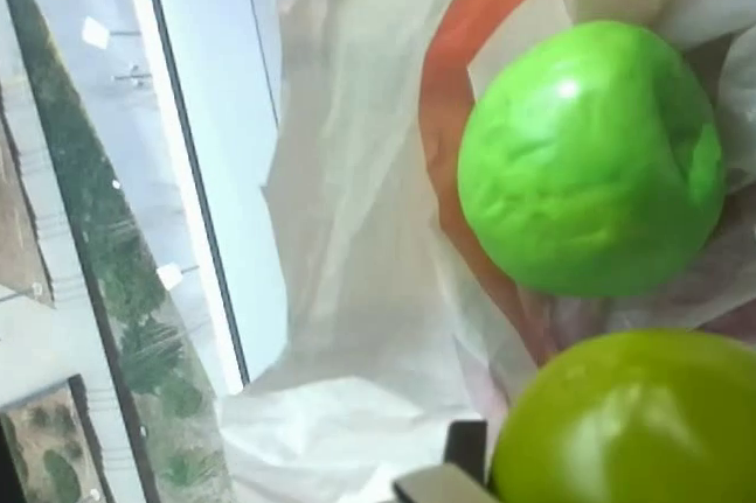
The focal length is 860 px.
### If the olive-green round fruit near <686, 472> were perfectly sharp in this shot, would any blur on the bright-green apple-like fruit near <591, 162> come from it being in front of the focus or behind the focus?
behind the focus

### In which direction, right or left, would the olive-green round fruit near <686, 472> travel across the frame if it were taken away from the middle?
right

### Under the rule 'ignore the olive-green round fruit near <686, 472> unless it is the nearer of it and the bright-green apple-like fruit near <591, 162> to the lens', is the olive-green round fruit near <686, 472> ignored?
no

